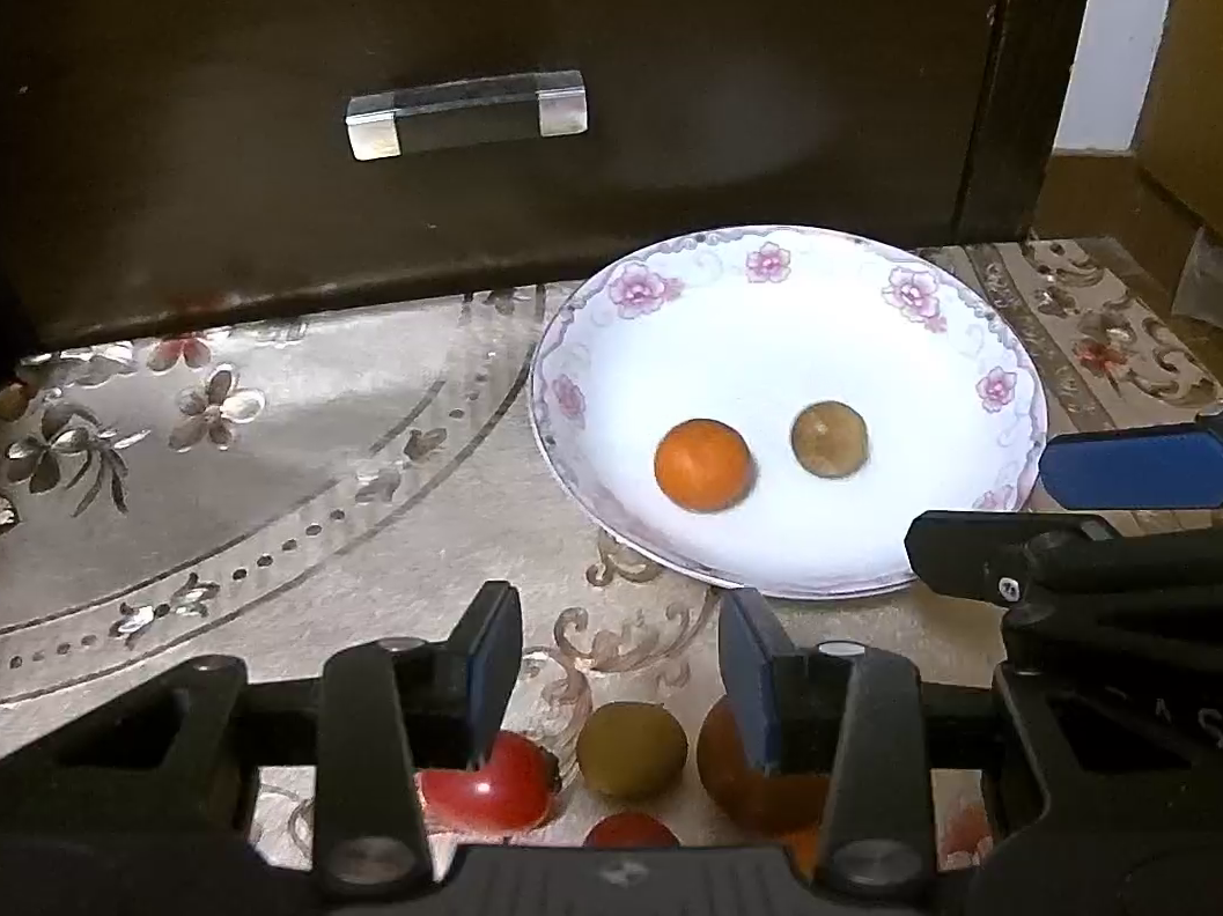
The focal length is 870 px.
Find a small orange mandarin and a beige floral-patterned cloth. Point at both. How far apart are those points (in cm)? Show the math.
Small orange mandarin: at (701, 466), depth ~ 27.0 cm
Beige floral-patterned cloth: at (277, 497), depth ~ 29.5 cm
Offset in the image plane ~ 15.1 cm
Depth offset = 29.5 - 27.0 = 2.5 cm
Straight-line distance = sqrt(offset in the image plane**2 + depth offset**2) = sqrt(15.1**2 + 2.5**2) = 15.3 cm
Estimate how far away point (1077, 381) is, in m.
0.327
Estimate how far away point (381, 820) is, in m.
0.066
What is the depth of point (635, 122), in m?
0.330
